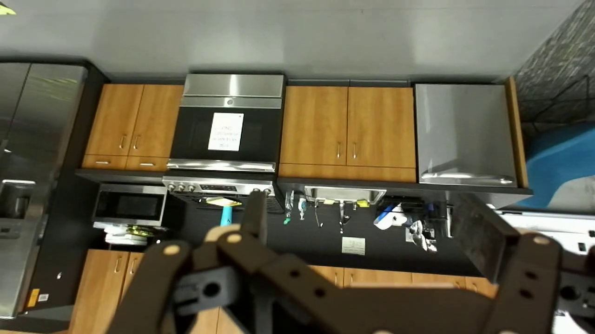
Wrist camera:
**please estimate depth for the spot at pixel (407, 266)
(Unit: centimetres) Answer in a sentence.**
I'd say 254 cm.

**please estimate depth for the spot at pixel (210, 33)
(Unit: centimetres) Answer in a sentence.**
I'd say 202 cm.

**please estimate depth for the spot at pixel (57, 90)
(Unit: centimetres) Answer in a sentence.**
I'd say 240 cm.

**please estimate depth for the spot at pixel (408, 172)
(Unit: centimetres) Answer in a sentence.**
I'd say 218 cm.

**please estimate depth for the spot at pixel (108, 243)
(Unit: centimetres) Answer in a sentence.**
I'd say 252 cm.

**please estimate depth for the spot at pixel (470, 163)
(Unit: centimetres) Answer in a sentence.**
I'd say 216 cm.

